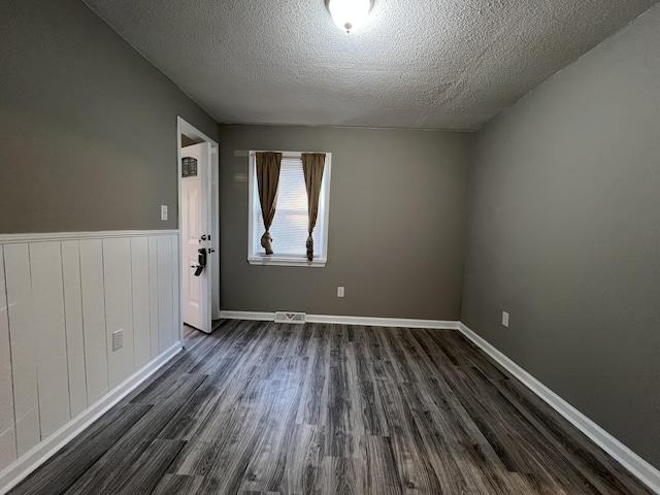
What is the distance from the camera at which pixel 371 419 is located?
1604mm

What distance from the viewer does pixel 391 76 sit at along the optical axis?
1983 mm

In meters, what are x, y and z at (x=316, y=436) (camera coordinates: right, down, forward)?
(-0.08, 1.07, 1.45)

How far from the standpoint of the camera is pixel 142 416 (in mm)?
1566

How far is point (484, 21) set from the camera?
1.42 m

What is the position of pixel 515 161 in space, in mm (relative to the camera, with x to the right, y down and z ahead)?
(1675, -779, 2318)

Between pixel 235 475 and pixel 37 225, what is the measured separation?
1.50m

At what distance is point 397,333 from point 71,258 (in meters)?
2.88

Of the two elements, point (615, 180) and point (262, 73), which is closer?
point (615, 180)

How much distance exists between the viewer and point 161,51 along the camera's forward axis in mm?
1757

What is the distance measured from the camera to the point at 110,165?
62.6 inches

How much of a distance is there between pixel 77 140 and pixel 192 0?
3.15 feet

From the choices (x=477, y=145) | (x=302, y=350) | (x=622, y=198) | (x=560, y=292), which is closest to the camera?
(x=622, y=198)

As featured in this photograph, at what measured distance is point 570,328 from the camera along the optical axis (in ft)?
5.55

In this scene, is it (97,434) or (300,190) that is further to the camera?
(300,190)

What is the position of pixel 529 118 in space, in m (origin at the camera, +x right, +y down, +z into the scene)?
(1.67, -1.08, 2.14)

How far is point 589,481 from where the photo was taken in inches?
49.3

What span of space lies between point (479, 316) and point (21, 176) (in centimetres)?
357

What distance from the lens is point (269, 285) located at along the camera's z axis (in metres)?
3.22

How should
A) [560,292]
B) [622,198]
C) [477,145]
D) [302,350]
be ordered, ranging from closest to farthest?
[622,198] < [560,292] < [302,350] < [477,145]

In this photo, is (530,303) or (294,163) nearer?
(530,303)

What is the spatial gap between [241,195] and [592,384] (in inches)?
135

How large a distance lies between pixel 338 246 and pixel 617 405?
8.06 feet
